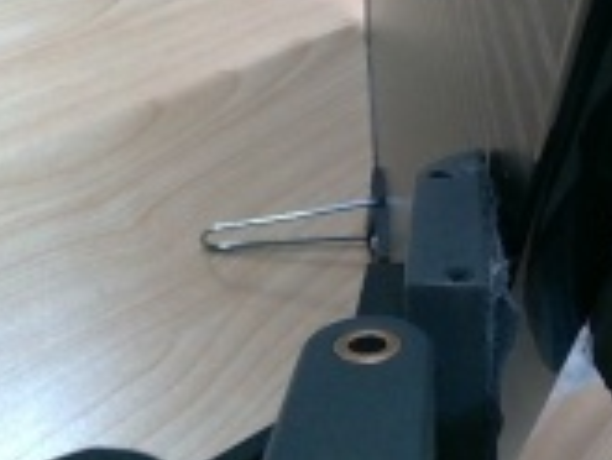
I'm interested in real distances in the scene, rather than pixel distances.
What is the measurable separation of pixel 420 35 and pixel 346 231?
6.02 inches

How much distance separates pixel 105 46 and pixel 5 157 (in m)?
0.07

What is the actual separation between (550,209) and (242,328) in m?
0.24

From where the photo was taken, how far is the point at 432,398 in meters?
0.07

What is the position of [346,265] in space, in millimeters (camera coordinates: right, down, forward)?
(19, 15, 345)

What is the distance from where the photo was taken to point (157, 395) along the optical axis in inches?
11.57

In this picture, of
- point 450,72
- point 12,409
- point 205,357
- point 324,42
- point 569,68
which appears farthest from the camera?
point 324,42

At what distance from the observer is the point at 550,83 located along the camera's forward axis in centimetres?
7.8

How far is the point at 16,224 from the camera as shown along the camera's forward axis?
1.041 feet

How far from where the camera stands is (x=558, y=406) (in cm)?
33.2

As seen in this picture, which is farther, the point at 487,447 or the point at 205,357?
the point at 205,357

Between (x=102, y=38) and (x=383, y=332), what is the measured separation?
333 millimetres

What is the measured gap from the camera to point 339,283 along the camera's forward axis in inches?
13.35

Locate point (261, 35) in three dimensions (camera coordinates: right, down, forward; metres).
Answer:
(-0.020, -0.097, 0.410)

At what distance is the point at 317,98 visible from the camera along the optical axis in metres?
0.40

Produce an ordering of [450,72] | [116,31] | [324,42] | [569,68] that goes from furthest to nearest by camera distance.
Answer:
[324,42], [116,31], [450,72], [569,68]

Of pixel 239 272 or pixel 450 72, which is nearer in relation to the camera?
pixel 450 72

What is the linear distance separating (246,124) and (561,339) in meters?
0.29

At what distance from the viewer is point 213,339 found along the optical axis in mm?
311

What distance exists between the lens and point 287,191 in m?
0.36

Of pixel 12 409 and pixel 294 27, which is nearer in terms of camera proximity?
pixel 12 409

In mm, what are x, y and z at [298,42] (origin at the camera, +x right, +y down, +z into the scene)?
(-2, -95, 414)

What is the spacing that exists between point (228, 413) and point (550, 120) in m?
0.24
